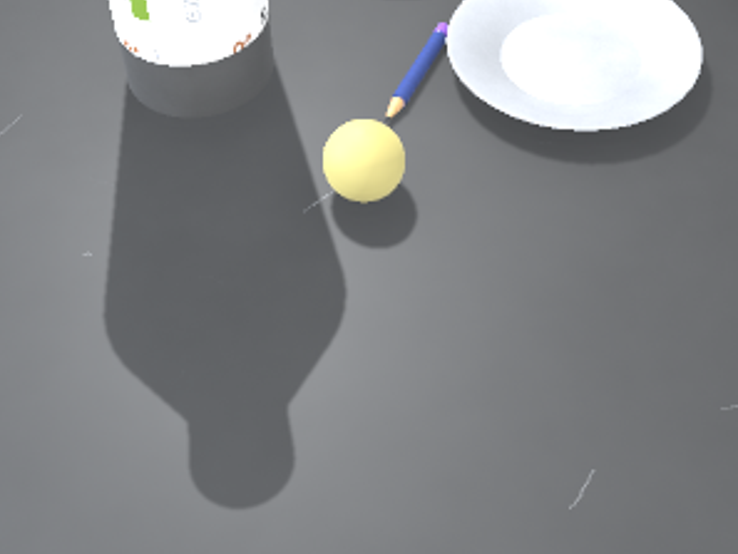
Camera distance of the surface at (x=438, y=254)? about 22.9 inches
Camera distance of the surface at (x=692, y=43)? about 25.7 inches
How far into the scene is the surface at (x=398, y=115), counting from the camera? about 25.4 inches
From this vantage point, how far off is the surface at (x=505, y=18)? about 26.8 inches
